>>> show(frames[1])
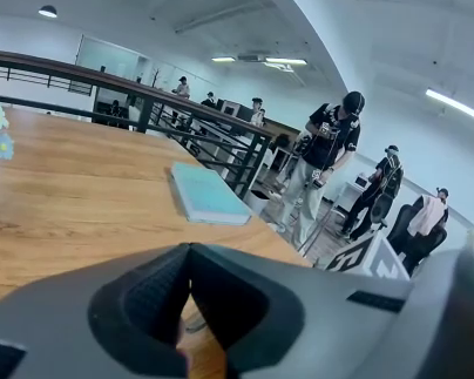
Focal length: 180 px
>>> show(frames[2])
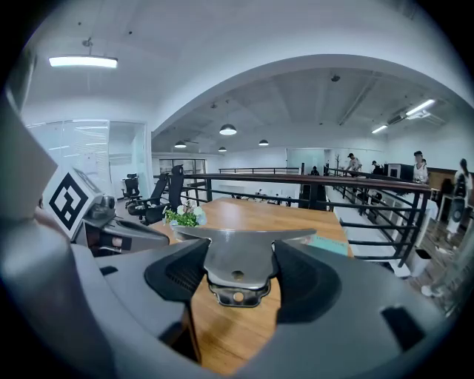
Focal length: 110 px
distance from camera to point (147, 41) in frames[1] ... 3.6 meters
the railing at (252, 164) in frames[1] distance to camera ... 1.9 meters
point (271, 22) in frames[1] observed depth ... 2.8 meters
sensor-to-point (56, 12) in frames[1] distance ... 1.4 meters
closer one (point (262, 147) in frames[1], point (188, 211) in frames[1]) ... Point (188, 211) in frames[1]
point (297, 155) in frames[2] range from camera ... 5.2 meters
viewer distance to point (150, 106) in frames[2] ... 2.0 meters
